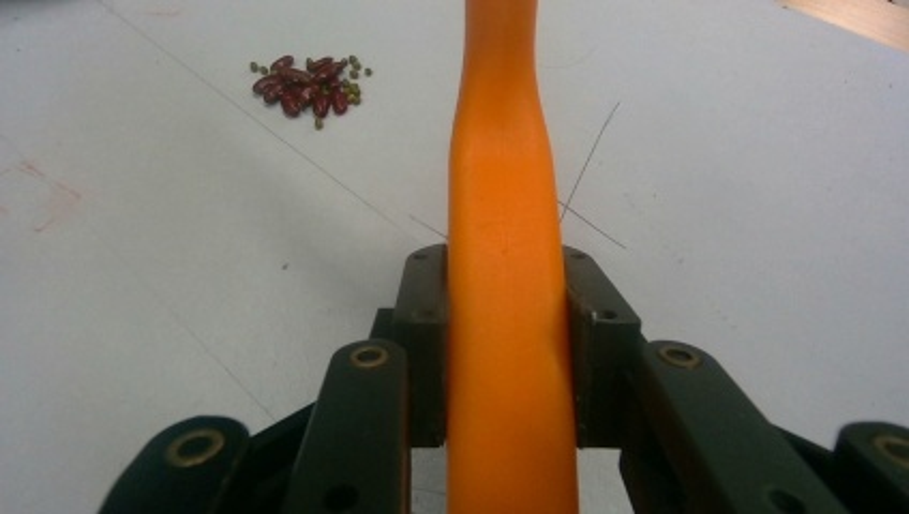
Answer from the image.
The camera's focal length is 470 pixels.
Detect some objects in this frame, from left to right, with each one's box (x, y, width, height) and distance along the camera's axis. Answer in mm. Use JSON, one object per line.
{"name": "red bean", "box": [277, 69, 36, 15], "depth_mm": 249}
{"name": "red bean", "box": [281, 92, 21, 26], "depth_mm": 246}
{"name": "red bean", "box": [313, 92, 17, 26], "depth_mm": 248}
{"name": "red bean", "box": [332, 90, 15, 26], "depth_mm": 249}

